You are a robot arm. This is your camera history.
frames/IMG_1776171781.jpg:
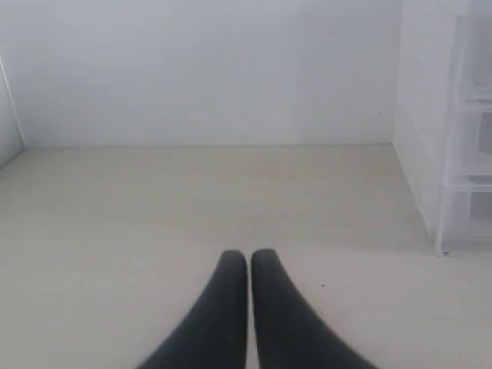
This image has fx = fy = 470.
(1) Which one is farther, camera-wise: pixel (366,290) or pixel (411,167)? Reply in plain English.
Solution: In this photo, of pixel (366,290) and pixel (411,167), the more distant one is pixel (411,167).
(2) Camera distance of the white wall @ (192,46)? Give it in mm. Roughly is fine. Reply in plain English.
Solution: The distance from the camera to the white wall @ (192,46) is 633mm.
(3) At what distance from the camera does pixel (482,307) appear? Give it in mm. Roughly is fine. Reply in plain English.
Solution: In camera coordinates, pixel (482,307) has a depth of 387mm.
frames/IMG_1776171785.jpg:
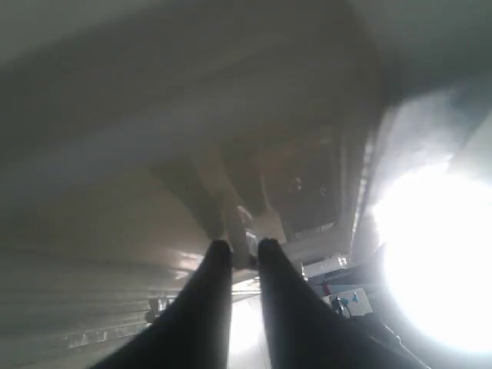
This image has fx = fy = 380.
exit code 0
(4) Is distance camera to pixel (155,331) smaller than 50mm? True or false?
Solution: False.
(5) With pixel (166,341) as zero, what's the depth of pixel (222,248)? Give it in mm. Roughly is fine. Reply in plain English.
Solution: The front-to-back separation from pixel (166,341) back to pixel (222,248) is 42mm.
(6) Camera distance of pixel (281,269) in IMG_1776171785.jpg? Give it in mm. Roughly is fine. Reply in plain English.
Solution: Along the camera's viewing axis, pixel (281,269) in IMG_1776171785.jpg is 94mm out.
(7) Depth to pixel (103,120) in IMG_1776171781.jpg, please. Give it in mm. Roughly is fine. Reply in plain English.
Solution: The picture puts pixel (103,120) in IMG_1776171781.jpg at a depth of 706mm.
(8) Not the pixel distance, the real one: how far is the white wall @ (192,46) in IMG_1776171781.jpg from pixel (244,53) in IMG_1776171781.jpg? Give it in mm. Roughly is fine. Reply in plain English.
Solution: The segment joining the white wall @ (192,46) in IMG_1776171781.jpg and pixel (244,53) in IMG_1776171781.jpg has a length of 71mm.
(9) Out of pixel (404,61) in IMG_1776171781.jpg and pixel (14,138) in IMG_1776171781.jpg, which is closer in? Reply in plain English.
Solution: Pixel (404,61) in IMG_1776171781.jpg and pixel (14,138) in IMG_1776171781.jpg differ in depth, and the closer of them is pixel (404,61) in IMG_1776171781.jpg.
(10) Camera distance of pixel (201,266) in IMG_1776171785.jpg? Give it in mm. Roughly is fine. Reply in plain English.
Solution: Pixel (201,266) in IMG_1776171785.jpg is at a depth of 97mm.
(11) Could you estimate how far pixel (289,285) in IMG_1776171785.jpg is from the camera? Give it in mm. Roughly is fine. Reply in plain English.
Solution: The camera is separated from pixel (289,285) in IMG_1776171785.jpg by 87mm.
